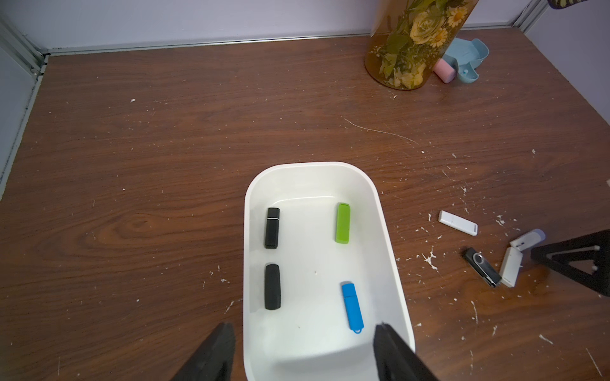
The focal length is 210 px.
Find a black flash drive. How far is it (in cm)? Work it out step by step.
Position in the image: (272, 229)
Edges: (270, 248), (273, 207)
Size in the image = sqrt((273 - 270)**2 + (248 - 207)**2) = 41 px
Physical size ~ 5.5 cm
Depth = focal length * physical size / size in the image = 210 * 5.5 / 41 = 28.2 cm
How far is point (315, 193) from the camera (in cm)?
33.4
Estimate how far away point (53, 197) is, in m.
0.308
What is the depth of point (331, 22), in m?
0.493
